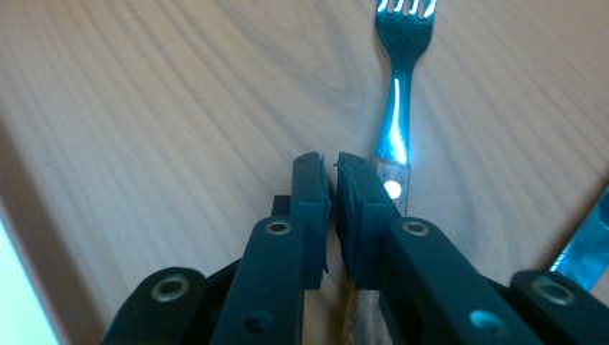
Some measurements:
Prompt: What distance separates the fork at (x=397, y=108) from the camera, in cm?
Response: 11.7 cm

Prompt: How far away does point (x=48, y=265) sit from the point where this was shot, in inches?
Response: 4.0 in

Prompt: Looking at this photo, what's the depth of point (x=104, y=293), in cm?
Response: 10.1 cm

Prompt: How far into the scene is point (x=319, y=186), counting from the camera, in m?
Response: 0.081 m

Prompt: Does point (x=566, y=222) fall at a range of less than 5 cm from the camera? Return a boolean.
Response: false

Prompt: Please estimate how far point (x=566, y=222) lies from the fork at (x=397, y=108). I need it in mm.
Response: 73 mm

